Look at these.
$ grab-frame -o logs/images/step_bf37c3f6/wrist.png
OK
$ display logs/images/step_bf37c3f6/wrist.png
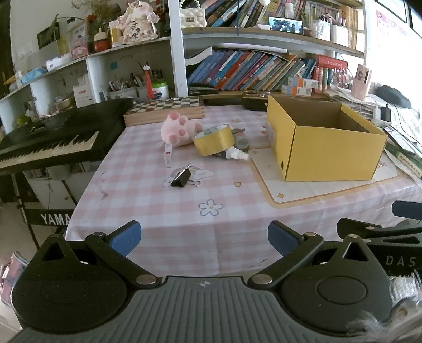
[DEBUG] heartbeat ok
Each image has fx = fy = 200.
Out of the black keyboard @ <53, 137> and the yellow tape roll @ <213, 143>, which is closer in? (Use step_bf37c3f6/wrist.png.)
The yellow tape roll
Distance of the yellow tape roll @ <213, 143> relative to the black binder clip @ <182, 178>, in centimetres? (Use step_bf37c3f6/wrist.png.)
Approx. 10.2 centimetres
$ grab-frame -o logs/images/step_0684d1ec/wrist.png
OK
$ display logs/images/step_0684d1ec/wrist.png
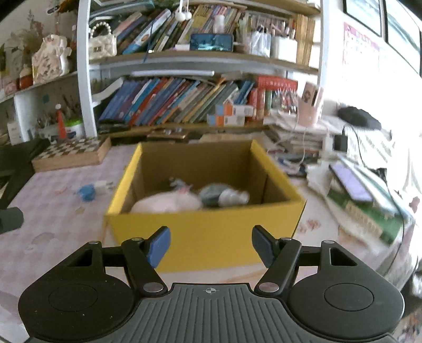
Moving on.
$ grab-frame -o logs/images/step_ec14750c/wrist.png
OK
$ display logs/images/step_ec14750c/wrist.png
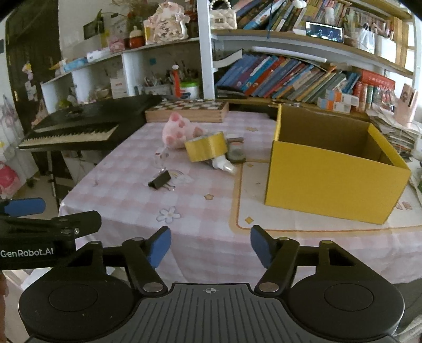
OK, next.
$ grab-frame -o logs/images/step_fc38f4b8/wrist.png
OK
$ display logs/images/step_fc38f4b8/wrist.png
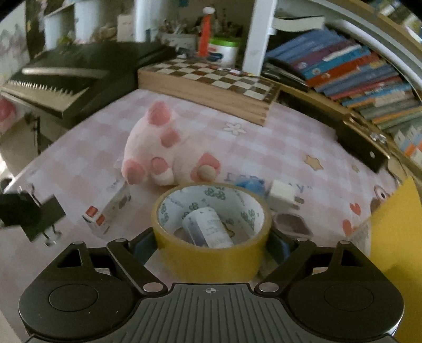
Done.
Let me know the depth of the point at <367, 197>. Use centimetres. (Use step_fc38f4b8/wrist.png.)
Approx. 25.6 centimetres
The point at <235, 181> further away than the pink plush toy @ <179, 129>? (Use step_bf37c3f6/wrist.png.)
No
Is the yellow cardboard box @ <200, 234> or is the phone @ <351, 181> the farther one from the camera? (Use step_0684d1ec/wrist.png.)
The phone
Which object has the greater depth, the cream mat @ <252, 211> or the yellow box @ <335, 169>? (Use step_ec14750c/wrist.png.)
The cream mat
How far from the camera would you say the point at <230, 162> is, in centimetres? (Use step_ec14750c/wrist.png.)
Approx. 42.3 centimetres
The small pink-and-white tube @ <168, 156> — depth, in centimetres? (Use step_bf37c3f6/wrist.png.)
Approx. 41.6 centimetres
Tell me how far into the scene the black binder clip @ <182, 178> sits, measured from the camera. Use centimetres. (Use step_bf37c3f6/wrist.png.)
Approx. 36.8 centimetres
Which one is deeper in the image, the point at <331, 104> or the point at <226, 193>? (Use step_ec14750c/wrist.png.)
The point at <331, 104>
